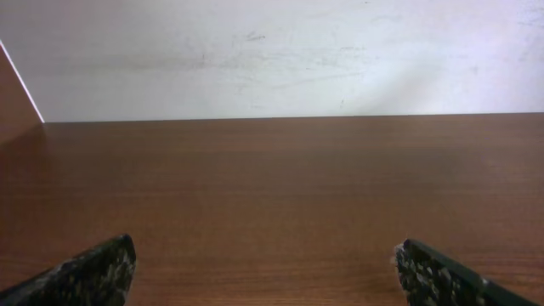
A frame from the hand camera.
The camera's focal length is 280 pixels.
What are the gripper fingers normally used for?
They are used for grasping and holding objects.
depth from camera for the surface at (422, 27)
I need it in millimetres. Format: JSON
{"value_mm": 527}
What is the Euclidean distance between the surface at (501, 133) and the surface at (230, 80)? I need it in millimetres. Format: JSON
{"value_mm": 546}
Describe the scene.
A bare, dark brown wood-grain surface fills most of the view, with a pale, scuffed wall behind it. Two dark, speckled gripper fingers reach in from the lower left and lower right corners. Nothing is between them.
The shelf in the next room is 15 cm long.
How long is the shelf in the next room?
15 cm
Could you tell me how far apart the white wall @ (280, 51) and the surface at (371, 235) really are? I need it in millimetres. Format: JSON
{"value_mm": 393}
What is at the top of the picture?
A pale, scuffed wall
What distance is the white wall @ (280, 51) from the camera at? I need it in millimetres. Format: JSON
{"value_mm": 554}
